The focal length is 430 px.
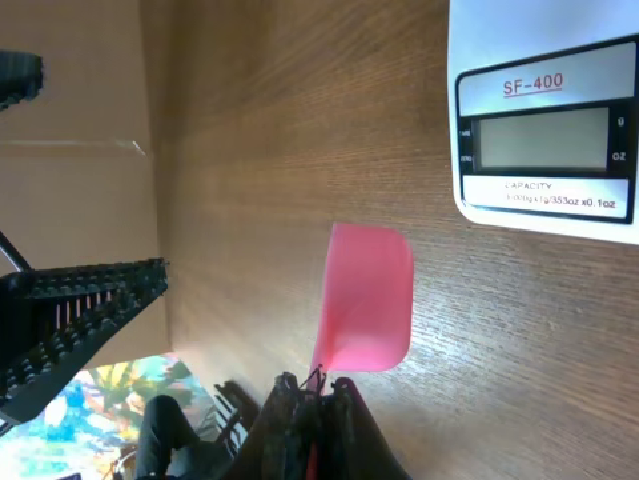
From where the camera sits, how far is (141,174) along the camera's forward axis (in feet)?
2.62

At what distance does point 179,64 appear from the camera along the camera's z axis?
60.7 cm

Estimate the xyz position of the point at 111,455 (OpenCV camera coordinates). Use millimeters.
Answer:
(-1076, 1112, 2229)

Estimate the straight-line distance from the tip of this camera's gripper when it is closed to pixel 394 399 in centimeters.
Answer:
19.3

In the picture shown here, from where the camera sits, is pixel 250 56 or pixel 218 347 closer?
pixel 250 56

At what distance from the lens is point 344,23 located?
0.28 m

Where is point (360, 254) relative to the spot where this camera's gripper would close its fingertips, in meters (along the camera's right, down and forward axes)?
(0.010, -0.031, 0.022)

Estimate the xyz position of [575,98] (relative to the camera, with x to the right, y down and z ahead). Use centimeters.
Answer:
(8.4, -4.7, 14.0)

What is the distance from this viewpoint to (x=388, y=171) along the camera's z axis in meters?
0.25

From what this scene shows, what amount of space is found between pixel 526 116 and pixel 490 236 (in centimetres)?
6.0

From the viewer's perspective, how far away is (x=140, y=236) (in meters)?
0.81

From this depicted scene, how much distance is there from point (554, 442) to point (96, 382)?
2427 mm

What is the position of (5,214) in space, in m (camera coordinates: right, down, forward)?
(-0.501, -0.041, 0.690)

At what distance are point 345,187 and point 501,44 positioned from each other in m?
0.15

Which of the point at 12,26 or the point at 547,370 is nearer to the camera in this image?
the point at 547,370

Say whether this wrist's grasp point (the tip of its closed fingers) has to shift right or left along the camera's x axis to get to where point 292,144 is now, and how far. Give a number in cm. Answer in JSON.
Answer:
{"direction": "left", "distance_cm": 2.3}

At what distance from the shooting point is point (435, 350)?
0.23m

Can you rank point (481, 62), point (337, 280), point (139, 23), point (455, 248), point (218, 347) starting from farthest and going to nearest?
point (139, 23) > point (218, 347) > point (455, 248) > point (481, 62) > point (337, 280)

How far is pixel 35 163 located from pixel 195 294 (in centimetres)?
34.9

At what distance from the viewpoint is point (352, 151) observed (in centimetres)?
28.1

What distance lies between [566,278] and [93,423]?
253.7 centimetres

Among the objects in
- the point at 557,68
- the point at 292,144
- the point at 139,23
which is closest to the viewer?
the point at 557,68

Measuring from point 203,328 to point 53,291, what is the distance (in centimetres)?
46.4

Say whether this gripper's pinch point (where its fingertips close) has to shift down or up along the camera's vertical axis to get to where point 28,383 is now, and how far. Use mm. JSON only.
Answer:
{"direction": "down", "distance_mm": 20}

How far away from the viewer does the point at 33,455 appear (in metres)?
2.04

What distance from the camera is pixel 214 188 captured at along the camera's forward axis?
0.53 m
